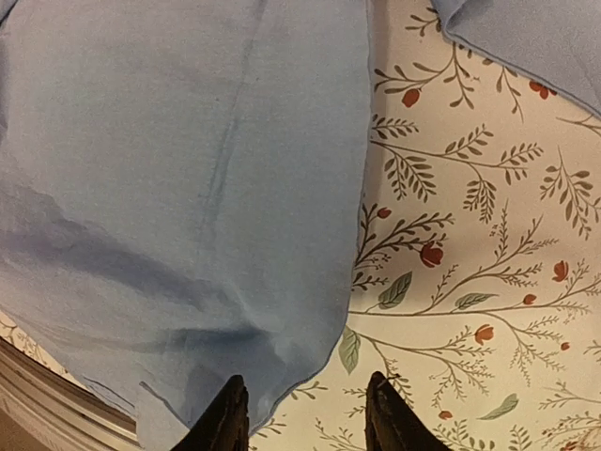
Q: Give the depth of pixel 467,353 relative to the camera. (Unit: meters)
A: 0.151m
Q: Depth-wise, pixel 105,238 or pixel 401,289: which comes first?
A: pixel 401,289
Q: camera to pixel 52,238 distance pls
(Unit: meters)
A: 0.200m
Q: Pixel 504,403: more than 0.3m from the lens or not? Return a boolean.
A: false
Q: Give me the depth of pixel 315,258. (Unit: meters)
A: 0.159m
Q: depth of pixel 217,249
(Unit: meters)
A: 0.170m
